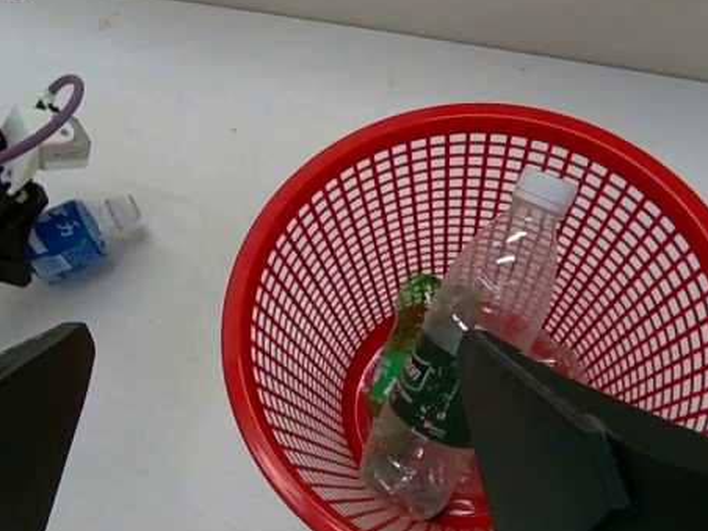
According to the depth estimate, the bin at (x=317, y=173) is 35 centimeters from the camera.
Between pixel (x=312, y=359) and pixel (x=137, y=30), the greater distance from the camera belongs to pixel (x=137, y=30).
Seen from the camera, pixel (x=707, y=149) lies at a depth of 59 centimeters.
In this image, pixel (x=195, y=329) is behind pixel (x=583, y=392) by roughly 45 centimeters.
